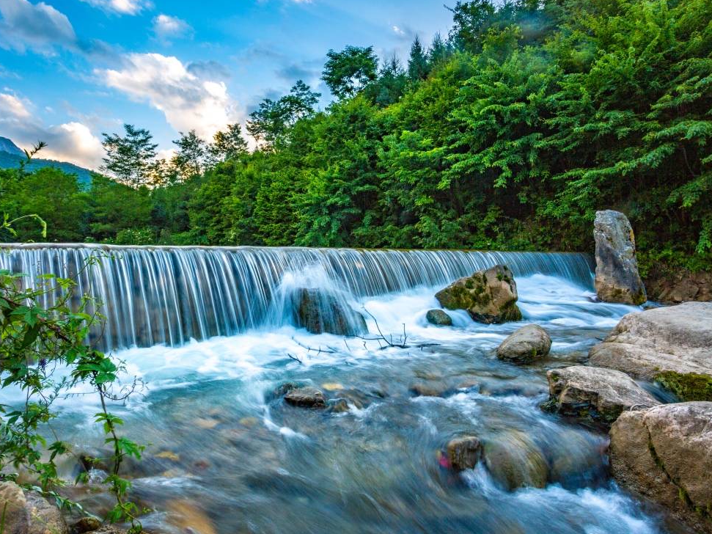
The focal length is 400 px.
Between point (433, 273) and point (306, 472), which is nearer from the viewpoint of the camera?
point (306, 472)

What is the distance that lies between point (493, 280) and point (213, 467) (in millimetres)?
6600

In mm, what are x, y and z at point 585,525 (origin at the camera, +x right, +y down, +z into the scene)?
(1403, 1594, 2571)

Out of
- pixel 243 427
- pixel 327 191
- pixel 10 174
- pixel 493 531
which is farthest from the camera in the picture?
pixel 327 191

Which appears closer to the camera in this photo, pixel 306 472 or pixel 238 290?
pixel 306 472

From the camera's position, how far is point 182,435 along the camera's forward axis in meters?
3.26

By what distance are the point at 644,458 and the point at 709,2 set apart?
12.6 m

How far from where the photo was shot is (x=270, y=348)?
619 centimetres

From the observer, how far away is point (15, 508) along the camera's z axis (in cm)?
145

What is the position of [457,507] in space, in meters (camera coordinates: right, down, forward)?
(0.65, 1.56, 2.63)

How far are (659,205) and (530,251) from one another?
11.2ft

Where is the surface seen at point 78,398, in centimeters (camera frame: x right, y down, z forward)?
(-272, 129, 371)

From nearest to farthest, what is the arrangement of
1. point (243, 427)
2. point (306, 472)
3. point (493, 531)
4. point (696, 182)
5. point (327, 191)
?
point (493, 531) → point (306, 472) → point (243, 427) → point (696, 182) → point (327, 191)

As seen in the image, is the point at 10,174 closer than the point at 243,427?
Yes

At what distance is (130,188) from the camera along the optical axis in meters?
32.9

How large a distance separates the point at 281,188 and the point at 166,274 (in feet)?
55.8

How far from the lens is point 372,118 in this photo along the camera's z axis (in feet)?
63.7

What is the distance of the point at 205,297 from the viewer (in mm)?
6960

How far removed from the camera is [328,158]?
20242 mm

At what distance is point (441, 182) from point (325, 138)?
27.0 ft

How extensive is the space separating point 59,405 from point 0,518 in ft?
8.54

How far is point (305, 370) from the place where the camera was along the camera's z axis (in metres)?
5.07

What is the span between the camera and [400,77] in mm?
28551
